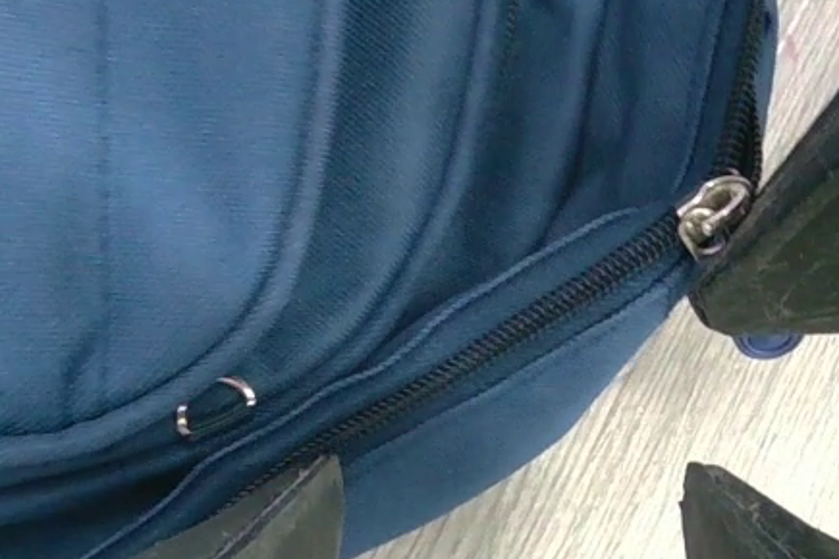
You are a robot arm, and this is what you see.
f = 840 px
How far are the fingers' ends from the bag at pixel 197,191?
7.0 cm
